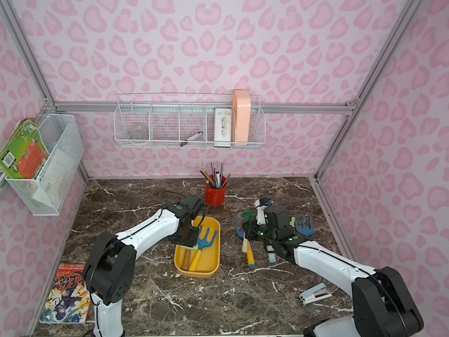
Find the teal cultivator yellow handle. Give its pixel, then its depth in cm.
(304, 230), 103.7 cm
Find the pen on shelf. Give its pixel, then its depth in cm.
(199, 134), 100.7 cm
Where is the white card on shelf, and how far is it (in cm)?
(223, 117), 93.7 cm
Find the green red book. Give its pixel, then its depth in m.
(23, 154), 0.735 m
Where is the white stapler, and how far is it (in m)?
(319, 292), 0.847 m
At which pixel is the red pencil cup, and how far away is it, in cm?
(215, 192), 107.1 cm
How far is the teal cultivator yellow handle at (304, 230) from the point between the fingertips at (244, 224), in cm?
31.4
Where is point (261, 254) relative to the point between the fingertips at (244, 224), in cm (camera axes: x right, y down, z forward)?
7.7, 12.2, 4.8
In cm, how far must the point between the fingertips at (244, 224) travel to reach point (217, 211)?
20.9
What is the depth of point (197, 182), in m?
1.213
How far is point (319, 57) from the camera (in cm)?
86.0
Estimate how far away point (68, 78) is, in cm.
89.7
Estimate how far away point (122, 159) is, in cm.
119.5
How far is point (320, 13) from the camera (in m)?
0.765
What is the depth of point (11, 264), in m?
0.776
